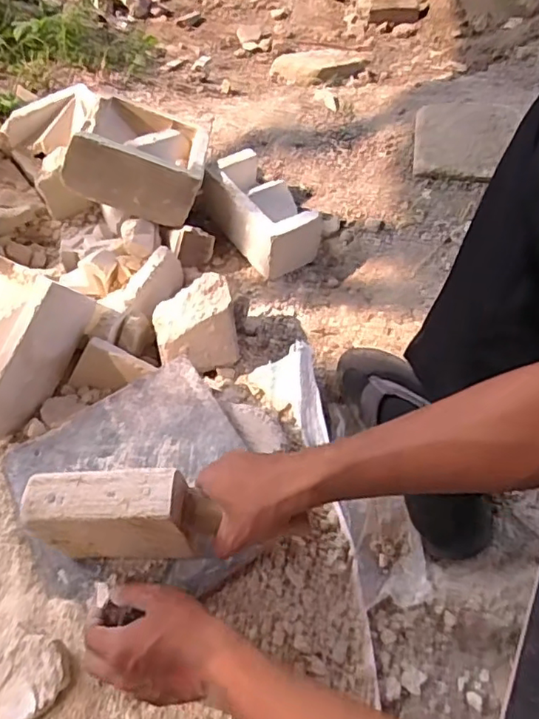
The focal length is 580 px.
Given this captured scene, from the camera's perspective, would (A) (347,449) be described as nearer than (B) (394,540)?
Yes

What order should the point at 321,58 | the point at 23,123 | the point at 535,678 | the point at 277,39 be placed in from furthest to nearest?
the point at 277,39
the point at 321,58
the point at 23,123
the point at 535,678

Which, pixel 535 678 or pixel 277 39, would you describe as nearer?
pixel 535 678

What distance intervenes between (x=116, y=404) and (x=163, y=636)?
11.48 inches

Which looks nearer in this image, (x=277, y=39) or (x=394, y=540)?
(x=394, y=540)

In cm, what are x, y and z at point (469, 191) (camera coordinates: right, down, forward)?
(34.8, -29.9, 98.3)

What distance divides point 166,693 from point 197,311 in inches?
16.33

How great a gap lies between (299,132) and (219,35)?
0.942 metres

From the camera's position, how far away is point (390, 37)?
1.773 m

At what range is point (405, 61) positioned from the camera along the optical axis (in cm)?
165.0

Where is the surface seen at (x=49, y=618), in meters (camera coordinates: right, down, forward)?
(-0.208, 0.234, 0.583)

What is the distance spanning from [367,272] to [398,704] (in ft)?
1.809

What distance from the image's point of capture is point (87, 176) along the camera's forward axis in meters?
0.806

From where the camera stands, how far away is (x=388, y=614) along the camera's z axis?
0.663 metres

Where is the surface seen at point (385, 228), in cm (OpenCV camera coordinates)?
(19.5, -22.8, 95.6)

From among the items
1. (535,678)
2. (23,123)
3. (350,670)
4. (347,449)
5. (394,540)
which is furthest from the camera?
(23,123)

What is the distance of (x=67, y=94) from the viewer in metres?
0.998

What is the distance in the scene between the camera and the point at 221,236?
0.953 meters

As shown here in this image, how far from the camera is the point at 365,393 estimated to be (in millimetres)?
750

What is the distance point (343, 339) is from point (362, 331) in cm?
3.1

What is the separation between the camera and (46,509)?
538 mm

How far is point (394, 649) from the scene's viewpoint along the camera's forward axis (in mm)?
648

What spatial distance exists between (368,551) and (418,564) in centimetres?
5.5
